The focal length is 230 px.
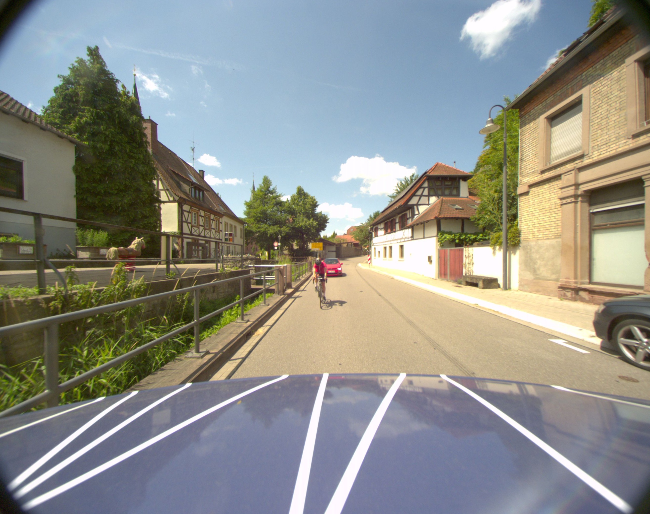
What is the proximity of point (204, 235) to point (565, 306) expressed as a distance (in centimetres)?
2569

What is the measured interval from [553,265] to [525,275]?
108 cm

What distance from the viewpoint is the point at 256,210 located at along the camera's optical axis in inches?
1518

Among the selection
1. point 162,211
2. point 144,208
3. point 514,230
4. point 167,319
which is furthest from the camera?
point 162,211

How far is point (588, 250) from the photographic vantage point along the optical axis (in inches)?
258

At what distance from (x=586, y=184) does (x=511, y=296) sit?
408 cm

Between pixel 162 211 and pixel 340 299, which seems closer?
pixel 340 299

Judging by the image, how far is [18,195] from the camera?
10.2 metres

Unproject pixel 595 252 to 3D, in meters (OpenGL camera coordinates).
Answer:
(7.64, 0.21, -6.46)

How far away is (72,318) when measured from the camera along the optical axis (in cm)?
286

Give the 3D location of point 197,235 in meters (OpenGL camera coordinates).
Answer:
(-12.36, 2.35, -22.00)

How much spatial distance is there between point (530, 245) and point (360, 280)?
30.0 feet

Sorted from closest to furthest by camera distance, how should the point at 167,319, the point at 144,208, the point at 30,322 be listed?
the point at 30,322 < the point at 167,319 < the point at 144,208

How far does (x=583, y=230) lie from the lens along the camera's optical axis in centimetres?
657

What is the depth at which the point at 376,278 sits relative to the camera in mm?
16186

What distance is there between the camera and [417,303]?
25.9ft

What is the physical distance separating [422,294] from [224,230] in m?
25.4

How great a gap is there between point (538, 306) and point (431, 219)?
866 cm

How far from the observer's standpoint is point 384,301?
8.35m

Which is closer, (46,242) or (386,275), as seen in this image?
(46,242)

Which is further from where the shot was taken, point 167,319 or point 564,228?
point 564,228

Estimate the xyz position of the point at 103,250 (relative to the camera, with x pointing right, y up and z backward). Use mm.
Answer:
(-9003, 355, -9221)

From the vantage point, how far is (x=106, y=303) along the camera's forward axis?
2896 millimetres
